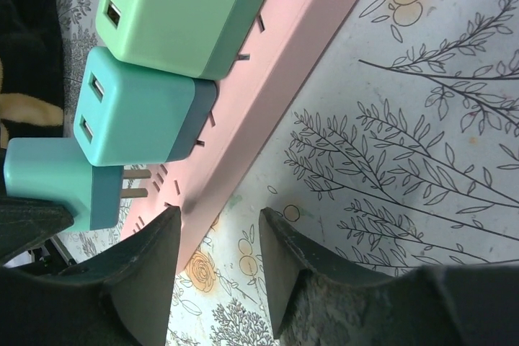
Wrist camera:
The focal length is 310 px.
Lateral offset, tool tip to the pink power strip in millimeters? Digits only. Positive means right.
-12
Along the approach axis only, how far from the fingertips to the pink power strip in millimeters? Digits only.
10
